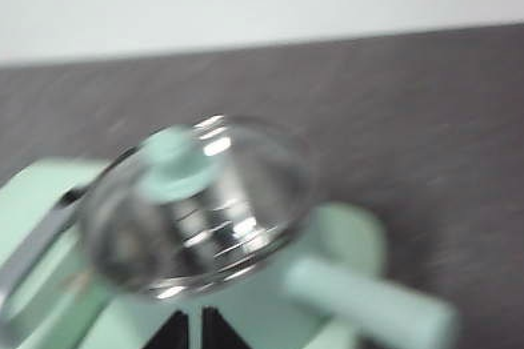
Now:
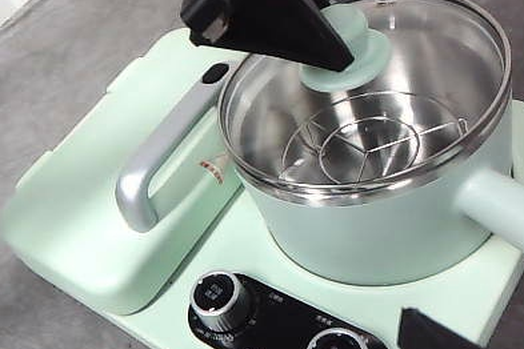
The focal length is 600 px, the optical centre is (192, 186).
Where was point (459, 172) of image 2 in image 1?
[288, 259]
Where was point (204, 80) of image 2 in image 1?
[59, 207]
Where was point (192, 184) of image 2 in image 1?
[56, 303]
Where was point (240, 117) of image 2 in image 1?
[99, 232]
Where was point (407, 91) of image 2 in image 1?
[241, 200]
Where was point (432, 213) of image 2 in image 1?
[272, 299]
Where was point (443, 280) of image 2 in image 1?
out of view
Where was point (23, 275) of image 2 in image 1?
out of view
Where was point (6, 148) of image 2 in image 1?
out of view
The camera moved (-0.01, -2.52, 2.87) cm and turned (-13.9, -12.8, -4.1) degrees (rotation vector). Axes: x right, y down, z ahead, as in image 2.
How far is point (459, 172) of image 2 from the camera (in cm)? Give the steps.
In image 1: (288, 259)
Lens distortion: small
Without the rotation = (288, 259) rotated by (13.9, 12.8, 4.1) degrees = (433, 124)
Parallax in y = 124 − 172 = -48 px
Pixels from centre = 124 − 186 = -62 px
Depth = (focal length × move down − pixels from centre × move ahead) ÷ parallax = (600 × (-2.52) − (-62) × 2.87) ÷ (-48) = (-1512 − (-177.94)) ÷ (-48) = -1334.06 ÷ (-48) = 27.8 cm
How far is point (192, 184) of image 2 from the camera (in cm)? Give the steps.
In image 1: (56, 303)
Lens distortion: small
Without the rotation = (56, 303) rotated by (13.9, 12.8, 4.1) degrees = (191, 150)
Parallax in y = 150 − 184 = -34 px
Pixels from centre = 150 − 186 = -36 px
Depth = (focal length × move down − pixels from centre × move ahead) ÷ parallax = (600 × (-2.52) − (-36) × 2.87) ÷ (-34) = (-1512 − (-103.32)) ÷ (-34) = -1408.68 ÷ (-34) = 41.4 cm
